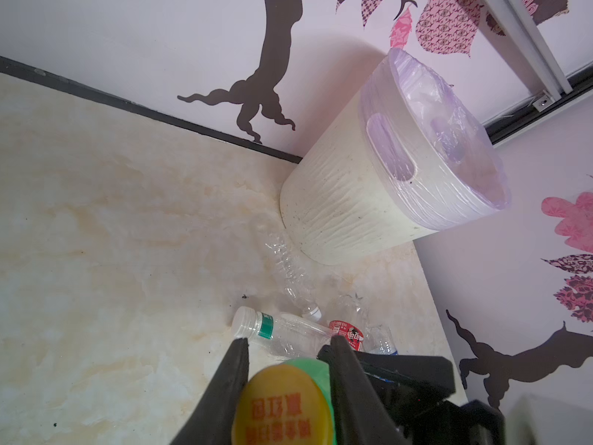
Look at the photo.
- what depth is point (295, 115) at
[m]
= 0.550
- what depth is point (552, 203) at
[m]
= 0.600
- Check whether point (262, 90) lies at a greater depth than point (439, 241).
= No
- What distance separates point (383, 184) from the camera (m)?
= 0.331
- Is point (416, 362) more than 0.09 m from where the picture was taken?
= Yes
